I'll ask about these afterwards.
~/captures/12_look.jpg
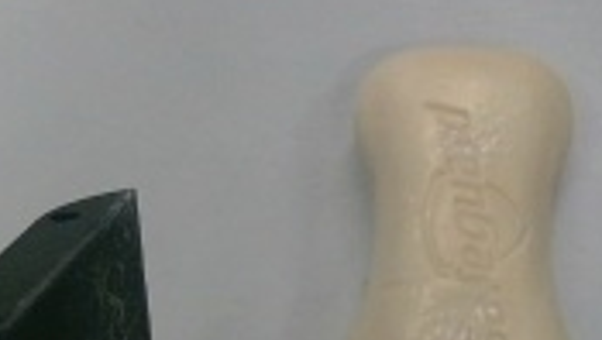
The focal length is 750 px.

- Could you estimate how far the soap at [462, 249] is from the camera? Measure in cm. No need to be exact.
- 16 cm
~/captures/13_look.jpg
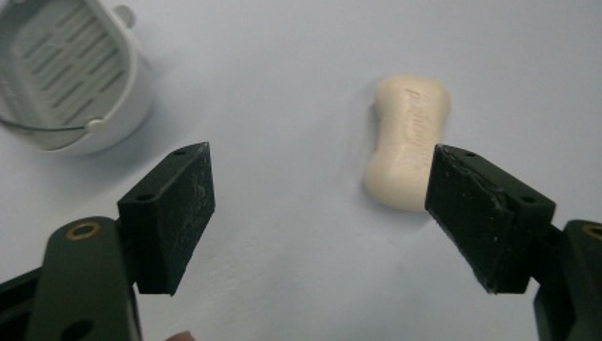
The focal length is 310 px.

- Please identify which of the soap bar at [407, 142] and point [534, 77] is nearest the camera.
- the soap bar at [407, 142]
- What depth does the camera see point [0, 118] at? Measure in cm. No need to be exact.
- 18 cm
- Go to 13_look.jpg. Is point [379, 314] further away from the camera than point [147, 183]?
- yes
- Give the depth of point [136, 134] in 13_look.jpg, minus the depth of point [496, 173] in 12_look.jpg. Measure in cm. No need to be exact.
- 6 cm
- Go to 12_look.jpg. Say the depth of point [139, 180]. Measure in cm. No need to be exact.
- 20 cm
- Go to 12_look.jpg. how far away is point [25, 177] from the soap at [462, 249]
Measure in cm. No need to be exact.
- 12 cm
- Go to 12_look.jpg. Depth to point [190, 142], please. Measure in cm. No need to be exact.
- 20 cm
